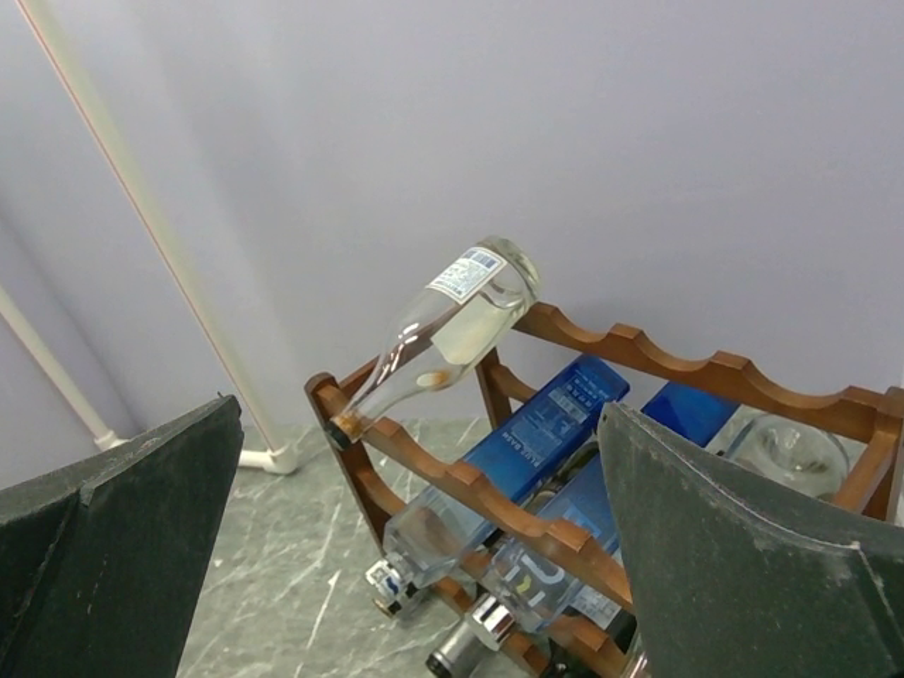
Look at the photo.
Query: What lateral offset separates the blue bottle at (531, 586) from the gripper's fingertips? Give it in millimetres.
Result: Right by 72 mm.
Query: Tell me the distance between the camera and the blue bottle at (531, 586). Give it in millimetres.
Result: 446 mm.
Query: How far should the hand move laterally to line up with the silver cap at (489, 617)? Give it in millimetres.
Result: Right by 40 mm.
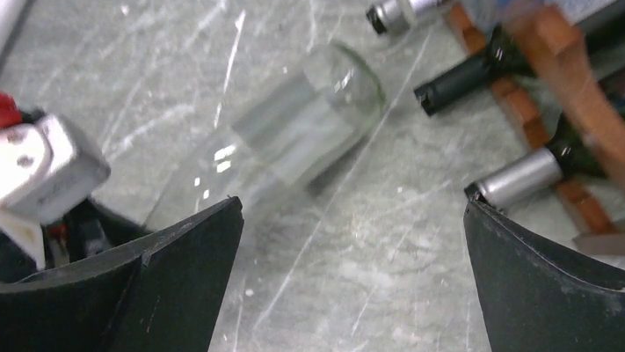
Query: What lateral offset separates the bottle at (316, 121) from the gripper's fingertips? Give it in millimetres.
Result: Left by 38 mm.
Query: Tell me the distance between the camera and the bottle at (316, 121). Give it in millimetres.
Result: 329 mm.
